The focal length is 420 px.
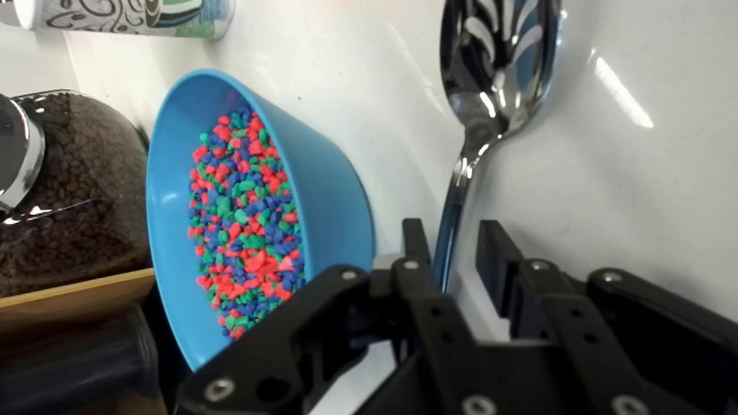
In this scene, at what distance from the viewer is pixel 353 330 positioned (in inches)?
4.68

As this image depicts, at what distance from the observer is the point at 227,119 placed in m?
0.24

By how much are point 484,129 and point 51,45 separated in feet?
2.41

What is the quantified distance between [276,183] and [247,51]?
130 millimetres

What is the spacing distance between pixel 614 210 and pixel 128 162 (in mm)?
399

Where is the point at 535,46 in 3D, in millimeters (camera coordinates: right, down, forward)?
(55, -55, 144)

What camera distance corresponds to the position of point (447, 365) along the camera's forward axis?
0.08 m

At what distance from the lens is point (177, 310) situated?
0.27 m

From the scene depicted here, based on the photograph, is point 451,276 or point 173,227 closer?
point 451,276

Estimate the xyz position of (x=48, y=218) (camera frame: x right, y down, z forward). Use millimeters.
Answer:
(-259, 7, 339)

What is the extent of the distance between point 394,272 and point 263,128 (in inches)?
5.23

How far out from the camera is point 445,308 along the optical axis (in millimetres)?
99

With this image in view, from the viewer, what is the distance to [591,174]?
148mm

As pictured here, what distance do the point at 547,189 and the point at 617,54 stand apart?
0.164 ft

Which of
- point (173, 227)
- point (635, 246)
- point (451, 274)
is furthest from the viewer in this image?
point (173, 227)

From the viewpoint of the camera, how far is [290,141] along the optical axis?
0.572 ft

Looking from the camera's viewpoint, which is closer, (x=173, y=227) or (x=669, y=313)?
(x=669, y=313)

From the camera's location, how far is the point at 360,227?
20.7 centimetres

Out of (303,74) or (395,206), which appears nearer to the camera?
(395,206)

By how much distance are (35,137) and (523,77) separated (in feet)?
1.22

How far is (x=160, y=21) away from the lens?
0.27m

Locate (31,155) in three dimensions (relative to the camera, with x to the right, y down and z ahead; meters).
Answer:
(-0.265, -0.042, 0.329)

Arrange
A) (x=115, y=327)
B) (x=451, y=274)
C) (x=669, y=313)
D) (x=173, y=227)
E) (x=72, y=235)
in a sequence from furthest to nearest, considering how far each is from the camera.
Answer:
(x=115, y=327), (x=72, y=235), (x=173, y=227), (x=451, y=274), (x=669, y=313)
